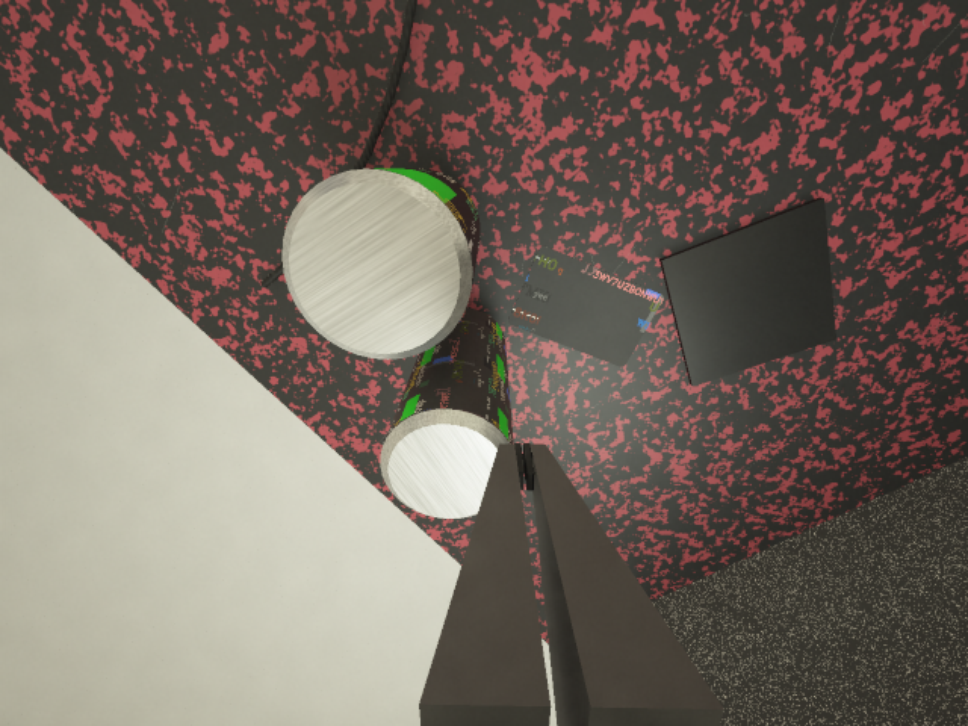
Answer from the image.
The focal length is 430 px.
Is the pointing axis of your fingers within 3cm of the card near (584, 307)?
Nope

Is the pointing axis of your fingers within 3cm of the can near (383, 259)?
Nope

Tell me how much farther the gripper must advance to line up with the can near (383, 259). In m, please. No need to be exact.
0.03m

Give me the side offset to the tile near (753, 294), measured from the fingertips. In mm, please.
153mm to the right

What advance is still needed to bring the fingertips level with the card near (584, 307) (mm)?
153mm

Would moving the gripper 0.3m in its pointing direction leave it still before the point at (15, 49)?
Nope

